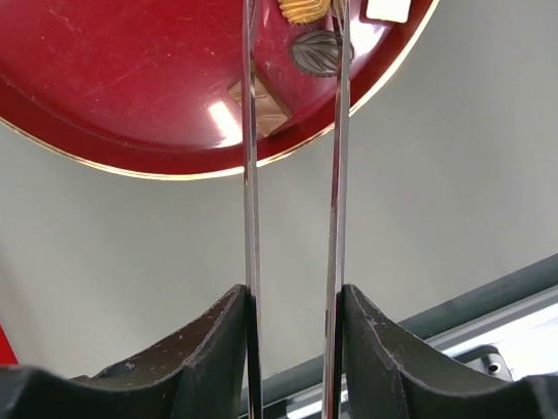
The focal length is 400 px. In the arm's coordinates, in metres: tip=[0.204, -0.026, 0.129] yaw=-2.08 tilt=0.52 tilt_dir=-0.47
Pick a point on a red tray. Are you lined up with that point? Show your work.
Red tray: pixel (115, 78)
Where the gripper would land: (301, 205)
Gap right in the picture ≈ -0.107 m
Gap up in the picture ≈ 0.075 m
Picture right, in the arm's axes = (cos(yaw), sin(yaw)) = (cos(-2.08), sin(-2.08)) = (-0.487, -0.873)
Picture up, in the arm's axes = (-sin(yaw), cos(yaw)) = (0.873, -0.487)
Move = gap right × picture right + gap up × picture up = -0.107 × (-0.487, -0.873) + 0.075 × (0.873, -0.487) = (0.118, 0.057) m
Target = tip + move = (0.204, -0.026) + (0.118, 0.057) = (0.322, 0.031) m
Distance to move = √(0.118² + 0.057²) = 0.131 m
Lined up (within 0.02 m)? 0.131 ≥ 0.02, so no
